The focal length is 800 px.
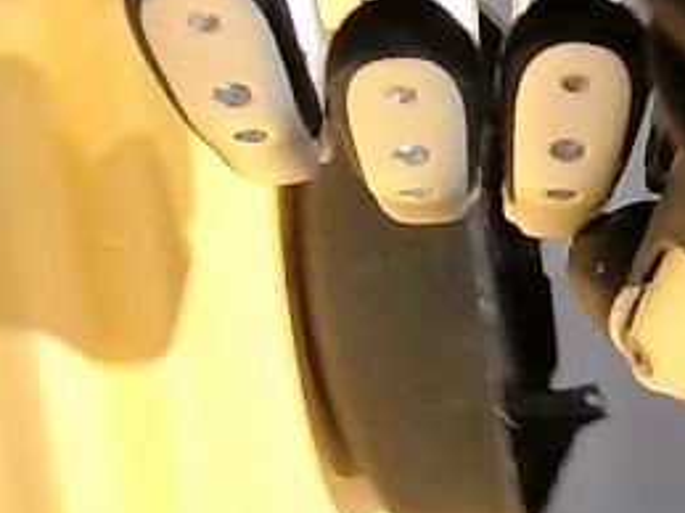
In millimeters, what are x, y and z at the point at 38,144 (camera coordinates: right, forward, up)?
(-32, 94, 12)

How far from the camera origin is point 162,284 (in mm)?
117

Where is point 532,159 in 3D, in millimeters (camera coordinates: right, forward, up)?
(26, 106, 13)

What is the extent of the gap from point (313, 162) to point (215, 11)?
2.9 centimetres

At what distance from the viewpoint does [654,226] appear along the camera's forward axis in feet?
0.29

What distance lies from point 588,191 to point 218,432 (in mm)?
68

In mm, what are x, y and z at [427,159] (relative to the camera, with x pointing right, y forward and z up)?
(12, 112, 14)

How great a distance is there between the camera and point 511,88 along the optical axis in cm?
10.2

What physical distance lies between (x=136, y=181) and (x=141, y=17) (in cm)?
2.4

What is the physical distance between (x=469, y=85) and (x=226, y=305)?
0.192 feet

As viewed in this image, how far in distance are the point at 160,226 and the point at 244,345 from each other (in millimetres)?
35

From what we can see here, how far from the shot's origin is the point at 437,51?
10.1cm

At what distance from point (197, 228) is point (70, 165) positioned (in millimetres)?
33

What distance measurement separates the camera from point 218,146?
0.372ft

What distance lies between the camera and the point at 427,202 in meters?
0.12

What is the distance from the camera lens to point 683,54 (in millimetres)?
65

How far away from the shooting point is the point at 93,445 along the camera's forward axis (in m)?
0.10

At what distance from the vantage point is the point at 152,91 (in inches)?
4.65
